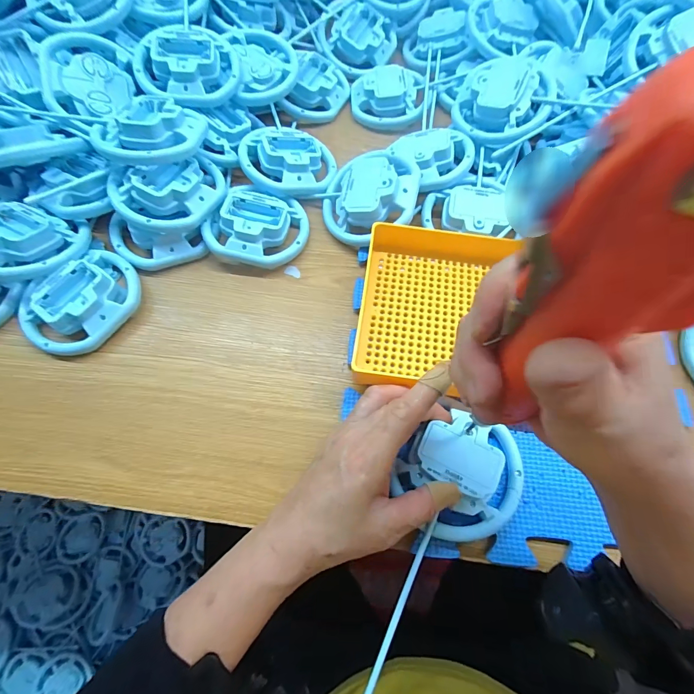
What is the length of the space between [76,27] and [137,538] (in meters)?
0.873

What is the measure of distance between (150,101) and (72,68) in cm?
8.8

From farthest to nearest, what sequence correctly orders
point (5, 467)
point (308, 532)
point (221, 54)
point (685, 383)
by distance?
point (221, 54) → point (685, 383) → point (5, 467) → point (308, 532)

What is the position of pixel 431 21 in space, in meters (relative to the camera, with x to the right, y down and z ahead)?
(0.116, -0.446, 0.508)

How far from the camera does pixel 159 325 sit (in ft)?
1.134

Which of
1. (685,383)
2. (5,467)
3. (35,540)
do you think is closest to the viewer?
(5,467)

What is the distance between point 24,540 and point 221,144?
3.239 feet

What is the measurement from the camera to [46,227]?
342 millimetres

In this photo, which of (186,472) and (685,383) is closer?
(186,472)

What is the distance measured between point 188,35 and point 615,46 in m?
0.482

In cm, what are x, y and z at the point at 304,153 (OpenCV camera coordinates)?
(-4.5, -20.5, 39.3)

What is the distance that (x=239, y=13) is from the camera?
1.486 feet

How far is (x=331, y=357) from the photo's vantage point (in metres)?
0.338

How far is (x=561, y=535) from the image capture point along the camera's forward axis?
273 millimetres

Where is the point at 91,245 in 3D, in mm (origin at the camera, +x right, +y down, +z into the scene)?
(-258, -102, 375)

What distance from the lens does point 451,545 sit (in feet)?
0.872

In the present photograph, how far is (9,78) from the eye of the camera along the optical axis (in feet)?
1.222

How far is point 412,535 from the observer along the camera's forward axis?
27.3 cm

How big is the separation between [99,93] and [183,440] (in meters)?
0.366

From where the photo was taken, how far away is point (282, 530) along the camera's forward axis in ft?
0.735

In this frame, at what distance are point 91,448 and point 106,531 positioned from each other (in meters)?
0.698

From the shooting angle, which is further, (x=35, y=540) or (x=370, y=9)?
(x=35, y=540)

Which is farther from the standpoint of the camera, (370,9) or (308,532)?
(370,9)
